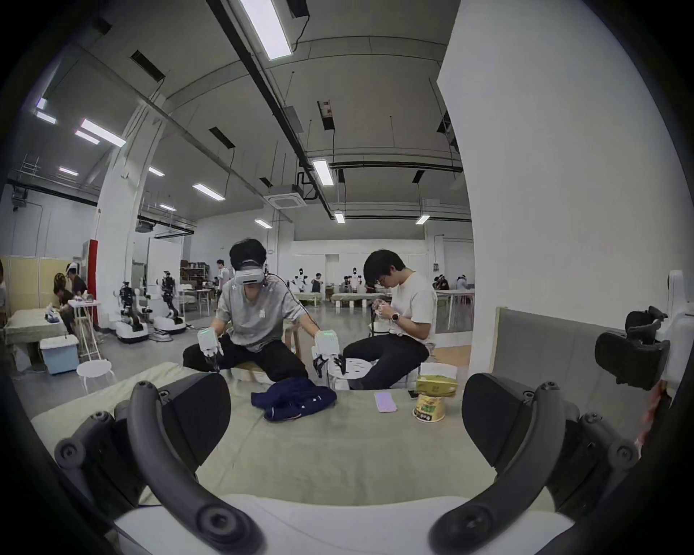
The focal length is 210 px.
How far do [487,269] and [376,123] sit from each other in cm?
547.9

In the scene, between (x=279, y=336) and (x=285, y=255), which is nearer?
(x=279, y=336)

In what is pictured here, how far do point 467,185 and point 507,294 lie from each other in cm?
91.2

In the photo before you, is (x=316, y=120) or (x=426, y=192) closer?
(x=316, y=120)

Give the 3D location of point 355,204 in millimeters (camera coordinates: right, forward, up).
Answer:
(365, 9334, 3497)

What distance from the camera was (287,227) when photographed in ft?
29.757

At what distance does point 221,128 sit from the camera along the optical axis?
4.109 meters

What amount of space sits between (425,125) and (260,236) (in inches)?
319.91

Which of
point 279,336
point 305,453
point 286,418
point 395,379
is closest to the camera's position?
point 305,453

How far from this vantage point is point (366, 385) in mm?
1000

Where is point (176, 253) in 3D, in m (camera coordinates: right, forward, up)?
(-4.460, 4.152, 0.645)

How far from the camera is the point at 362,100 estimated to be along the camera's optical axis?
3797mm

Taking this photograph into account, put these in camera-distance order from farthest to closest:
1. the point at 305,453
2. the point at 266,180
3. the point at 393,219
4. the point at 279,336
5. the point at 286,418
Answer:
the point at 393,219, the point at 266,180, the point at 279,336, the point at 286,418, the point at 305,453

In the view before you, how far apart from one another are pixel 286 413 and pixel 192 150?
7.705m

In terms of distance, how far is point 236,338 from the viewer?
118.3 cm

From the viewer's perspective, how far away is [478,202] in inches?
47.84

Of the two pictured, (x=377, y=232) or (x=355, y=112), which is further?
(x=377, y=232)

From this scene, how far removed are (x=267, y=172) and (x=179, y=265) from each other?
4.891 meters

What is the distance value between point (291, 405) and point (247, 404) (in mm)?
212

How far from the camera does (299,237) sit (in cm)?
906.2

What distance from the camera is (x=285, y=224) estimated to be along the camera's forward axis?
9071 mm

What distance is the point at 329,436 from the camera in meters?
0.557

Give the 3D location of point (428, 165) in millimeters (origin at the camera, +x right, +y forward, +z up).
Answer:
(1960, 4273, 2734)
